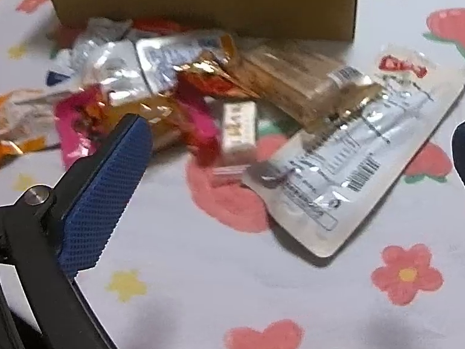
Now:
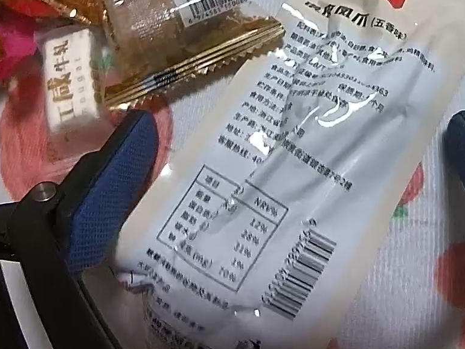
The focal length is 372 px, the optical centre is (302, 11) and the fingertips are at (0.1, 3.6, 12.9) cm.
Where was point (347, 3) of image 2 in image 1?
[394, 74]
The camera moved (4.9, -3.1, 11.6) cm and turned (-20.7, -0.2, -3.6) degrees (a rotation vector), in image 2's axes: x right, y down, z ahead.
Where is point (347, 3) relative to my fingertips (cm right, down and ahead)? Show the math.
Same point in image 1: (394, 74)
Lens distortion: too large to triangulate
Estimated depth ≈ 14.3 cm
Right of the camera = (x - centre x) * depth / focal length = (347 - 302) * 14.3 / 372 = 1.7 cm
Down from the camera = (y - centre y) * depth / focal length = (3 - 11) * 14.3 / 372 = -0.3 cm
From the fingertips = (right, down, depth) - fingertips = (1.7, -0.3, 14.3) - (0.1, 3.6, 12.9) = (1.6, -3.9, 1.4) cm
Between the fingers? no
